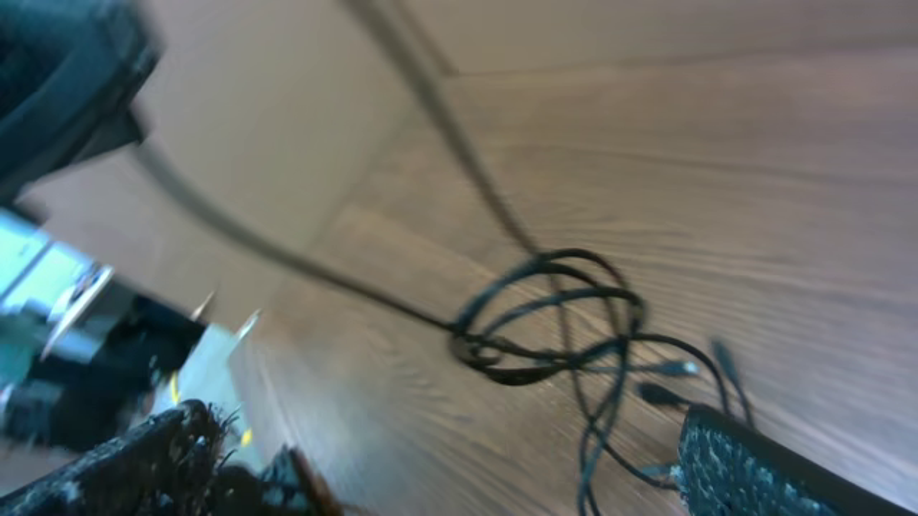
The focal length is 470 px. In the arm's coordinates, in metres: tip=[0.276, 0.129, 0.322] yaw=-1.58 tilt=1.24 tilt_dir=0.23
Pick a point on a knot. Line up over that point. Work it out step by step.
Knot: at (552, 328)
Going straight down, the gripper lands: below the image
Offset right in the image ≈ -0.105 m
Offset up in the image ≈ 0.246 m
Image right, in the arm's axes = (cos(yaw), sin(yaw)) = (cos(-1.58), sin(-1.58)) = (-0.009, -1.000)
Image up, in the arm's axes = (-sin(yaw), cos(yaw)) = (1.000, -0.009)
Move = offset right × image right + offset up × image up = -0.105 × (-0.009, -1.000) + 0.246 × (1.000, -0.009) = (0.247, 0.103) m
New position = tip + move = (0.276, 0.129) + (0.247, 0.103) = (0.523, 0.232) m
Distance to move = √(0.247² + 0.103²) = 0.268 m
Lined up before moving (within 0.02 m)? 0.268 ≥ 0.02, so no
